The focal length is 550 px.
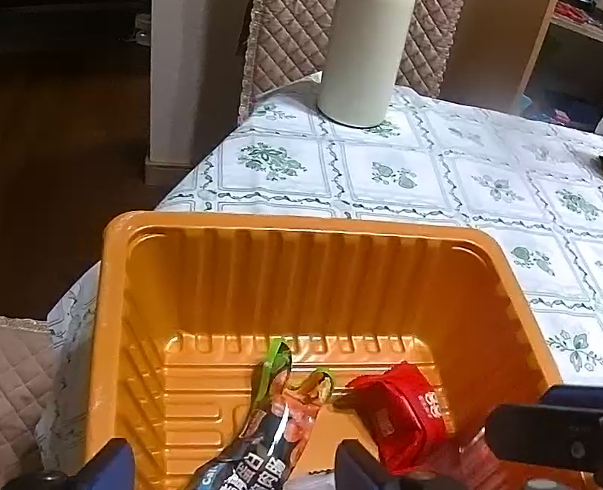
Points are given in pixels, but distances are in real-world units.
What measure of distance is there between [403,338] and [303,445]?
10.8 centimetres

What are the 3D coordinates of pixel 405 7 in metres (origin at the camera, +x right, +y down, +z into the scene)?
(0.092, -0.204, 0.439)

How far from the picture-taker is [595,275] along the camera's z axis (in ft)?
1.369

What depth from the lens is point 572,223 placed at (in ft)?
1.525

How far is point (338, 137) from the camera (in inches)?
19.18

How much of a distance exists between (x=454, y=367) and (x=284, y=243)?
12.1cm

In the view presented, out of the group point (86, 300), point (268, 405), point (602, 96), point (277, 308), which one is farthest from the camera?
point (602, 96)

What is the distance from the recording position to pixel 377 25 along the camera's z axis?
444 mm

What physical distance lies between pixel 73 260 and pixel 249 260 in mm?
1150

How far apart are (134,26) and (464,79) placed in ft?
5.687

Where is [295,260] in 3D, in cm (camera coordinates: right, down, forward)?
(-0.3, 0.8, 28.6)

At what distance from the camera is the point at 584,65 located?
1347mm

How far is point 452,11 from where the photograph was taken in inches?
42.08

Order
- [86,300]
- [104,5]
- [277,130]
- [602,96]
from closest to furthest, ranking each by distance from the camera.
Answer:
1. [86,300]
2. [277,130]
3. [602,96]
4. [104,5]

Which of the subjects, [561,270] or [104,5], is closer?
[561,270]

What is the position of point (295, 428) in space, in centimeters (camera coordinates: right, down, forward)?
(-0.2, 8.2, 24.0)

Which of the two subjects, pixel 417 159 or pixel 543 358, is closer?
pixel 543 358

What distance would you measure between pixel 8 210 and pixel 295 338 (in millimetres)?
1366

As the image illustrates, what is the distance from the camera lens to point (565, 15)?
0.949 m

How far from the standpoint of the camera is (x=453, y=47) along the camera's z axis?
4.117 feet

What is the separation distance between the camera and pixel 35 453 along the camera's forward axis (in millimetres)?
526

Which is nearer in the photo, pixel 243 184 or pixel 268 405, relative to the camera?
pixel 268 405

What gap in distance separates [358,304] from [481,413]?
0.091 meters
